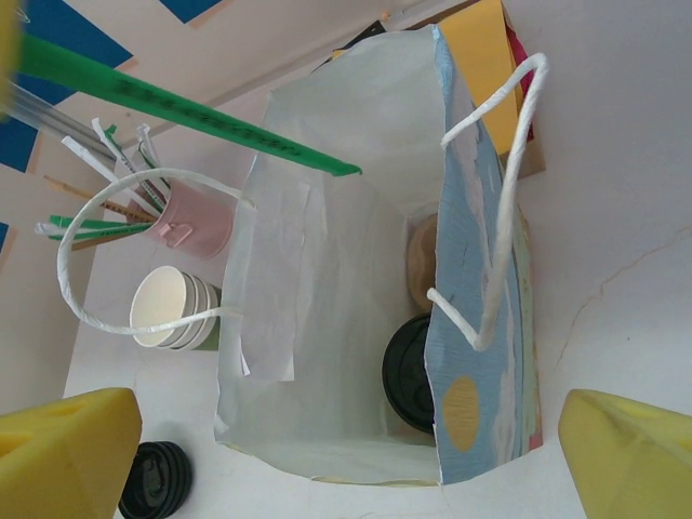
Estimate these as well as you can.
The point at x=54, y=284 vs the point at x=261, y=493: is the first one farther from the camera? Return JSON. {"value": true}
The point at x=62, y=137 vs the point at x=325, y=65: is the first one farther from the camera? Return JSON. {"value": true}
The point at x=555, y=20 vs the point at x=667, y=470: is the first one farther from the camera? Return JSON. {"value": true}
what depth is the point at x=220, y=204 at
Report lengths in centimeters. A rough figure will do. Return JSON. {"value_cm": 61}
